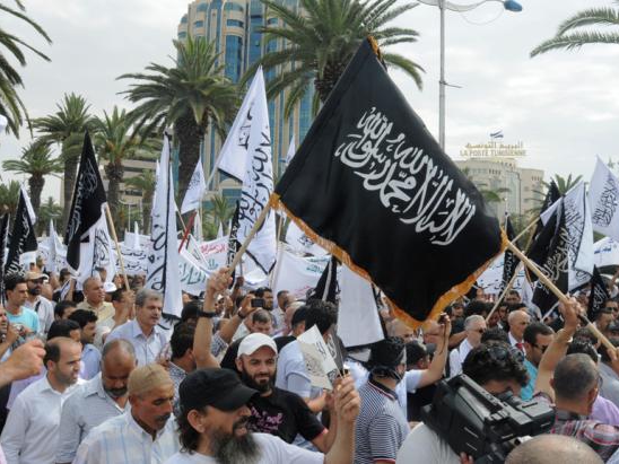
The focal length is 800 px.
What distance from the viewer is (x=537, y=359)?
657cm

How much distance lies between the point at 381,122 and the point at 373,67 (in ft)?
1.19

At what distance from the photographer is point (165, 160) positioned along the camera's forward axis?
10102 mm

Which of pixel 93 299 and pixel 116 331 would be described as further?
pixel 93 299

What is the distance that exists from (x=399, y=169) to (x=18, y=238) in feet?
31.4

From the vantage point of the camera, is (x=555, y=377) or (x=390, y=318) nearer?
(x=555, y=377)

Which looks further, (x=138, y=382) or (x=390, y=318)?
(x=390, y=318)

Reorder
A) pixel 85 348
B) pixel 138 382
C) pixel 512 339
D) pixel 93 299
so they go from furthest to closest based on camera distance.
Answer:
1. pixel 93 299
2. pixel 512 339
3. pixel 85 348
4. pixel 138 382

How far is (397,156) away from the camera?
14.1ft

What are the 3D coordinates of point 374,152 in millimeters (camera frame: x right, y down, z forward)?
(355, -432, 4355)

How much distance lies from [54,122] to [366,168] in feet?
101

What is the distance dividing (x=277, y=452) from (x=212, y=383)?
46 cm

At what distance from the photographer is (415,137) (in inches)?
170

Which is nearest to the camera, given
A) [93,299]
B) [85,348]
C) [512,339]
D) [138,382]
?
[138,382]

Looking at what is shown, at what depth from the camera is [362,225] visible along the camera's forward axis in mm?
4298

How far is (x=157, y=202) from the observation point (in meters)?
9.59

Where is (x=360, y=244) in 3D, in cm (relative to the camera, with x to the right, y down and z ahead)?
(28, 7, 431)

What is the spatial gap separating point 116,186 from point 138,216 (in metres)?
41.9

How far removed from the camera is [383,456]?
432cm

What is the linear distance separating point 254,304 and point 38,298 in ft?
9.11

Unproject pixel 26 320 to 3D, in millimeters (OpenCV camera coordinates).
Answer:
(-3030, 943, 8594)

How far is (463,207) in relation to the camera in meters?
4.14

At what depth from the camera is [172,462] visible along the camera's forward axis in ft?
10.8
